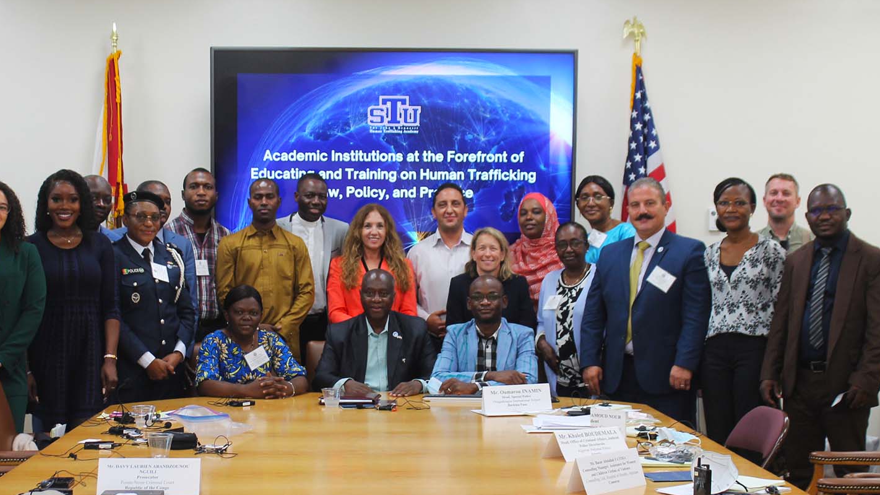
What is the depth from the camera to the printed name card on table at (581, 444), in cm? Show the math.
Edges: (544, 451), (627, 445)
True size parallel to the image plane: about 27.7 cm
Size in pixels = sqrt((627 - 544)^2 + (451 - 445)^2) = 83 px
Focal length: about 860 px
Distance = focal length * true size / size in pixels = 860 * 27.7 / 83 = 287.0 cm
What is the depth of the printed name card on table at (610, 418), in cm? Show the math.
Edges: (589, 415), (627, 421)
True size parallel to the image plane: about 14.7 cm
Size in pixels = sqrt((627 - 589)^2 + (421 - 415)^2) = 38 px
Distance = focal length * true size / size in pixels = 860 * 14.7 / 38 = 332.7 cm
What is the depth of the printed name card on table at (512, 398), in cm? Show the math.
Edges: (481, 402), (552, 398)
True size parallel to the image plane: about 31.0 cm
Size in pixels = sqrt((552 - 481)^2 + (402 - 398)^2) = 71 px
Distance = focal length * true size / size in pixels = 860 * 31.0 / 71 = 375.5 cm
